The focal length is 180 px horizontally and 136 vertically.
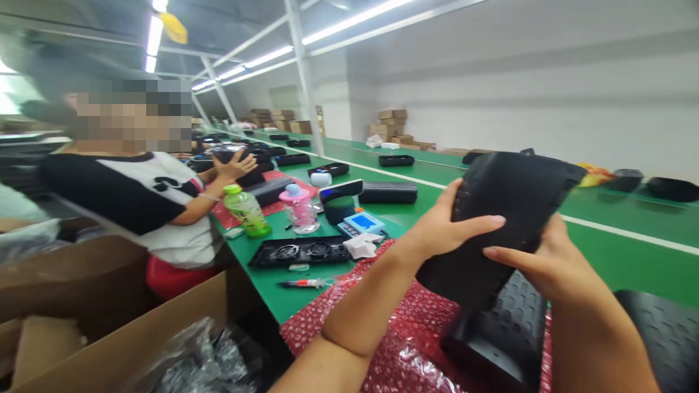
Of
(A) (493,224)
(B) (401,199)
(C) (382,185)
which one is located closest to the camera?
(A) (493,224)

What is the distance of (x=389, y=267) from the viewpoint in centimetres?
19.9

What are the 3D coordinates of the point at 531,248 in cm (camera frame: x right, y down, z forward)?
(18.6, 7.1, 16.5)

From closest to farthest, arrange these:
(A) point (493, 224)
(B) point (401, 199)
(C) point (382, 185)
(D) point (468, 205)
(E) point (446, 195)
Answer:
(A) point (493, 224) → (D) point (468, 205) → (E) point (446, 195) → (C) point (382, 185) → (B) point (401, 199)

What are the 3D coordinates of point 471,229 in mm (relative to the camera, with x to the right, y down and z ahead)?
(118, 42, 163)

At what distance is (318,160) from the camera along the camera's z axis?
1364 millimetres

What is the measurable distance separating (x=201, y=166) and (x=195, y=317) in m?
1.04

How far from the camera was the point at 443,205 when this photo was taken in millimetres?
211

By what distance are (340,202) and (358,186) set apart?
0.299 feet

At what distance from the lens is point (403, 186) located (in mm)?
697

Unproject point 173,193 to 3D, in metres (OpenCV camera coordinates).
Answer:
(-0.542, -0.013, 0.630)

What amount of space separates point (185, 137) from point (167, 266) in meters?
0.74

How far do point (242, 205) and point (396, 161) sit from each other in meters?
0.98

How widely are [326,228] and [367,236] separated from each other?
16.9cm

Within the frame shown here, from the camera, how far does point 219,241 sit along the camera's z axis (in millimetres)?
780

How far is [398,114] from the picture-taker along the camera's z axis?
3525 millimetres

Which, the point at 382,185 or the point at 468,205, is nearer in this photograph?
the point at 468,205

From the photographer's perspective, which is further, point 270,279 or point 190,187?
point 190,187

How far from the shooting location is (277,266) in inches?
17.50

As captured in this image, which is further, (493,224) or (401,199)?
(401,199)

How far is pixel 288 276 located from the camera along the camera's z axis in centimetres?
42.1

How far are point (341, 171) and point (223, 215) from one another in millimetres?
604

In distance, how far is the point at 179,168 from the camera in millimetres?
734
